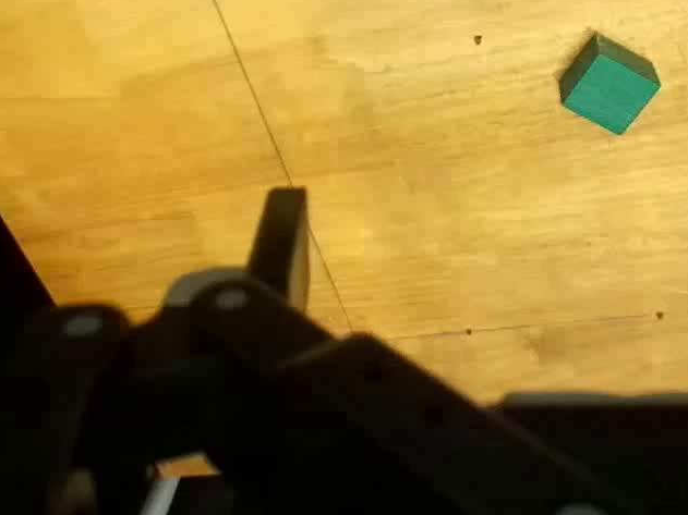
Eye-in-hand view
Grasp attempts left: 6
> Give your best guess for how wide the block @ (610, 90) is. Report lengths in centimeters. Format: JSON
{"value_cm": 5.2}
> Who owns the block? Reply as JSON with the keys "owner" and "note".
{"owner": null, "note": "The photo can't show who owns the block."}
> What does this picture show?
It shows a green block on a wooden surface, seen past the dark parts of a gripper.
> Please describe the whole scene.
A green block sits on a light wooden surface that has thin dark lines and a few small dark holes. Dark, blurry parts of a gripper fill much of the lower part of the view.
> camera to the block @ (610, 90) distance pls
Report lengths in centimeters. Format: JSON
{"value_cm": 46.7}
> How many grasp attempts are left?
There are 6 grasp attempts left.
